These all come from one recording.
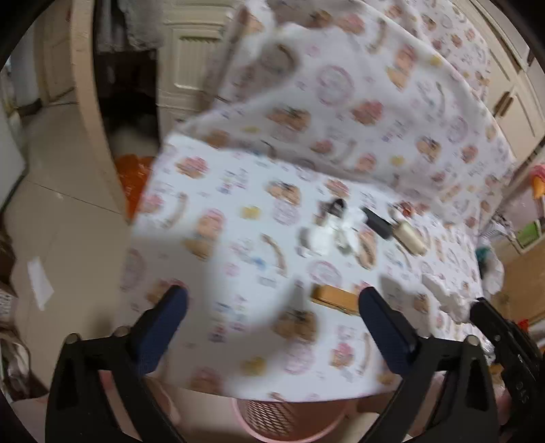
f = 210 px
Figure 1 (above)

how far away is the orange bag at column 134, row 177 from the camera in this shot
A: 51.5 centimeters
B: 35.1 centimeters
A
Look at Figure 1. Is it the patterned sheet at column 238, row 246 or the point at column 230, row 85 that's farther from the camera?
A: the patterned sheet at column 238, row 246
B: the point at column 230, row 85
B
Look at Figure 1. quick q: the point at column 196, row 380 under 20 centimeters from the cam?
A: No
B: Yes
B
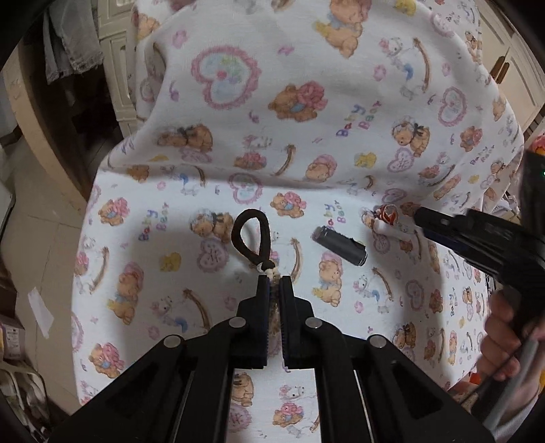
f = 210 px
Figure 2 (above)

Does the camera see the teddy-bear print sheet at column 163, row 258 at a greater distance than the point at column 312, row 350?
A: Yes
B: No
A
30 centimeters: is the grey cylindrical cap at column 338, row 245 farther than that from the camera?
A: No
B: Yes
A
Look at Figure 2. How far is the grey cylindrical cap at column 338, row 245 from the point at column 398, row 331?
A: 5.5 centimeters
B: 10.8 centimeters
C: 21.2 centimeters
B
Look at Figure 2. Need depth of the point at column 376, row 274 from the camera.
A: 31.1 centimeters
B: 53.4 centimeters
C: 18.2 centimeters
C
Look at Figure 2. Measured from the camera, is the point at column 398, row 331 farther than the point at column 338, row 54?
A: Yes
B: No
A
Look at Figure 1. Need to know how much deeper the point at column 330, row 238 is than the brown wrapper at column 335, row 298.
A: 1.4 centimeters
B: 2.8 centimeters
B
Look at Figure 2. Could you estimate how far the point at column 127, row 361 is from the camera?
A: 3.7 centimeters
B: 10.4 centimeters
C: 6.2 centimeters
B
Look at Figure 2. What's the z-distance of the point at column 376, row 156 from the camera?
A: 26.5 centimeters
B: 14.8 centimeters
B
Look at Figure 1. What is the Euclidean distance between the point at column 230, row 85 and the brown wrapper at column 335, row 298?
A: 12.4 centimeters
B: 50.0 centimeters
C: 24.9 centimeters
C
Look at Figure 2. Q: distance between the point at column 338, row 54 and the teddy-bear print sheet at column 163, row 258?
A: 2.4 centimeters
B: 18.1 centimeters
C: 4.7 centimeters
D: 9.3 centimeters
B
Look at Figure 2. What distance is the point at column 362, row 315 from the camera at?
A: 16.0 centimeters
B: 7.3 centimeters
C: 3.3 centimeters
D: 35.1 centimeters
A
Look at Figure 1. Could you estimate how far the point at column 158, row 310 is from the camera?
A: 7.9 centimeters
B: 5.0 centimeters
A
